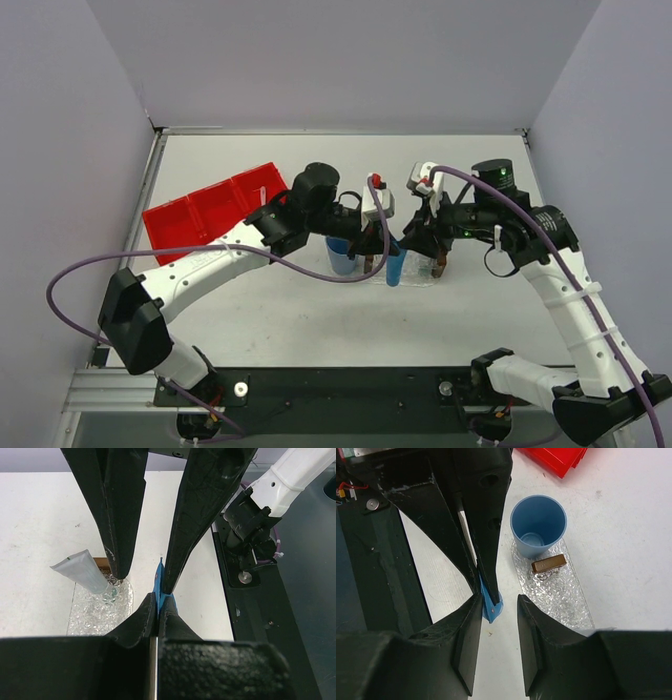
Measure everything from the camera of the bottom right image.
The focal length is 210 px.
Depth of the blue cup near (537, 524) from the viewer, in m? about 0.404 meters
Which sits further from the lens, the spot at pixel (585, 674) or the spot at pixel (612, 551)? the spot at pixel (612, 551)
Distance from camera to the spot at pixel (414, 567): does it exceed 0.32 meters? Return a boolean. true
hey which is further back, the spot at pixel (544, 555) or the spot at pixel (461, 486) the spot at pixel (544, 555)
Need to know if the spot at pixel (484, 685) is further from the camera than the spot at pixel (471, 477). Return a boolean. true
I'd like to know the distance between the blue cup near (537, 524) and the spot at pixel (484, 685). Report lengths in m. about 0.335 meters
